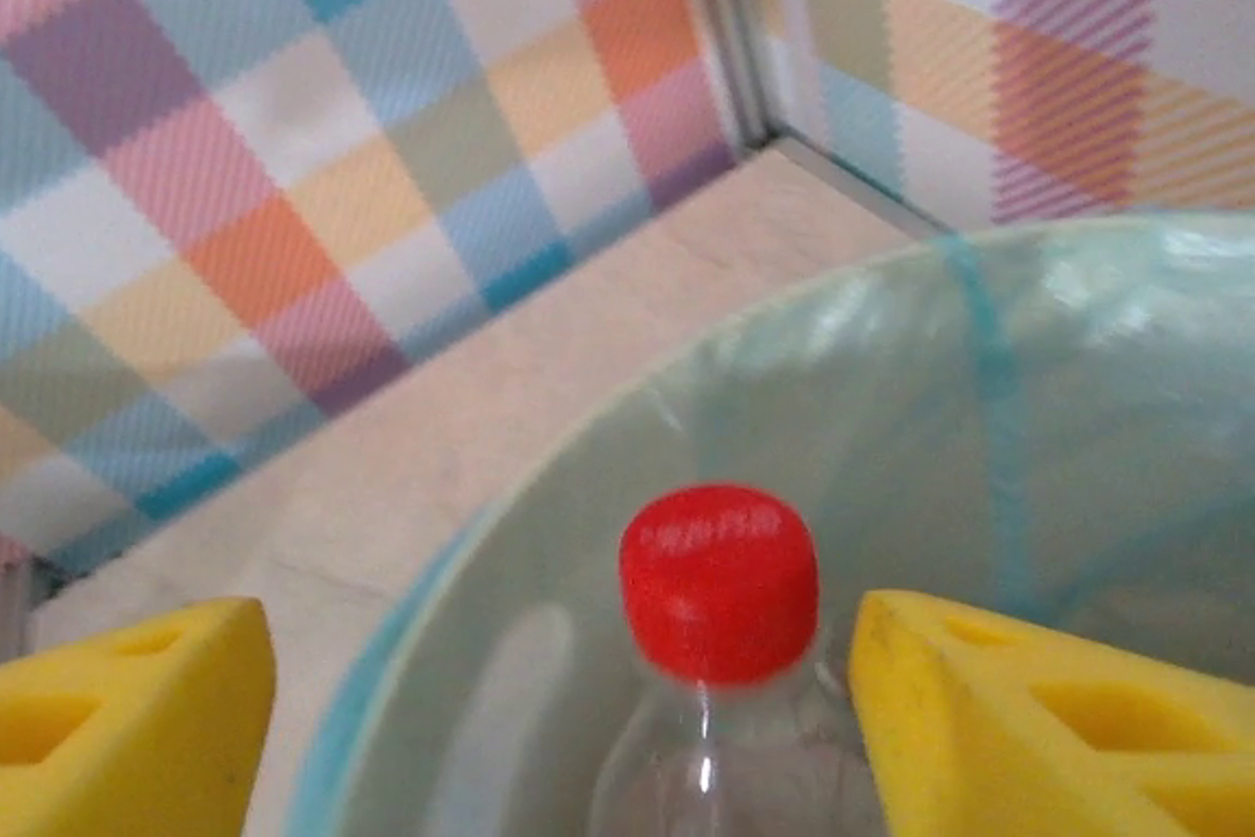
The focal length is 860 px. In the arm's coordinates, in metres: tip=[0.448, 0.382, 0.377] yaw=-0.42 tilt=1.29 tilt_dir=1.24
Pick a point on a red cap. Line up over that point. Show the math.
Red cap: pixel (722, 587)
Spot straight below the gripper: below the picture
Error right in the picture: about 0.017 m
Error up in the picture: about 0.006 m
Picture right, in the arm's axes = (cos(yaw), sin(yaw)) = (cos(-0.42), sin(-0.42)) = (0.913, -0.408)
Picture up, in the arm's axes = (-sin(yaw), cos(yaw)) = (0.408, 0.913)
Move = error right * picture right + error up * picture up = 0.017 * (0.913, -0.408) + 0.006 * (0.408, 0.913) = (0.018, -0.001) m
Goal = tip + move = (0.448, 0.382) + (0.018, -0.001) = (0.466, 0.381) m
Length of the move = sqrt(0.018^2 + (-0.001)^2) = 0.018 m
Already lined up (within 0.02 m)? 0.018 < 0.02, so yes
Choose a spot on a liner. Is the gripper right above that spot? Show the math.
Liner: pixel (1081, 423)
Spot straight below the gripper: below the picture
Error right in the picture: about 0.095 m
Error up in the picture: about 0.084 m
Picture right, in the arm's axes = (cos(yaw), sin(yaw)) = (cos(-0.42), sin(-0.42)) = (0.913, -0.408)
Picture up, in the arm's axes = (-sin(yaw), cos(yaw)) = (0.408, 0.913)
Move = error right * picture right + error up * picture up = 0.095 * (0.913, -0.408) + 0.084 * (0.408, 0.913) = (0.121, 0.038) m
Goal = tip + move = (0.448, 0.382) + (0.121, 0.038) = (0.569, 0.420) m
Length of the move = sqrt(0.121^2 + 0.038^2) = 0.127 m
Lined up (within 0.02 m)? 0.127 >= 0.02, so no
